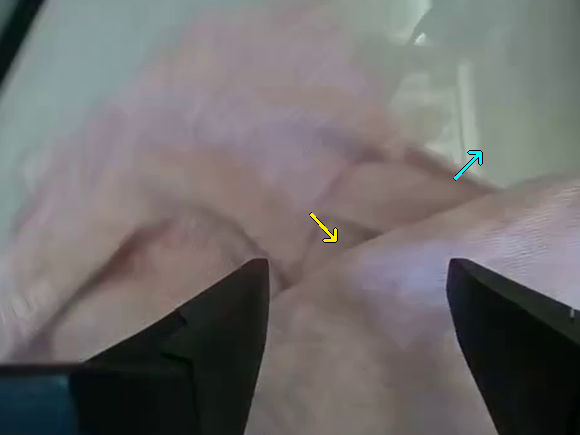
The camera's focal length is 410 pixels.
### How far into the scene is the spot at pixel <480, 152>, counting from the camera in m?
about 0.253 metres

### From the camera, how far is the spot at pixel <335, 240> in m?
about 0.218 metres

